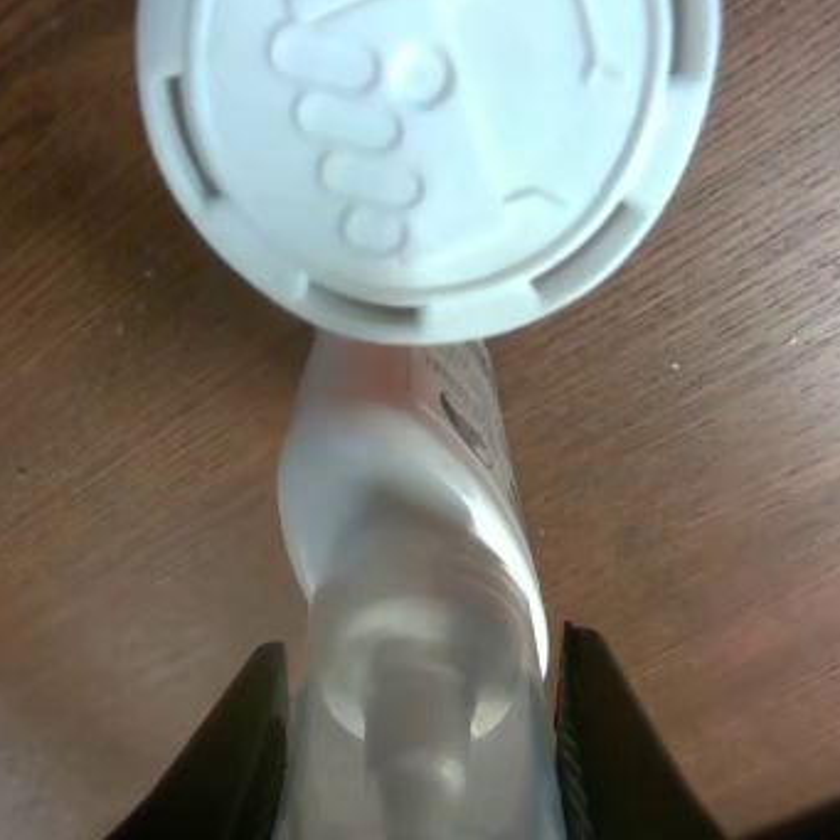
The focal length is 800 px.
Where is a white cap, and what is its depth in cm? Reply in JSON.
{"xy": [422, 109], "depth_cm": 4.7}
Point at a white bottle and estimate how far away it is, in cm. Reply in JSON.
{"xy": [383, 695], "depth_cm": 7.9}
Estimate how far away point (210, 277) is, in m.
0.194
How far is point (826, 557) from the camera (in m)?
0.223
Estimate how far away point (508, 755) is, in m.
0.067
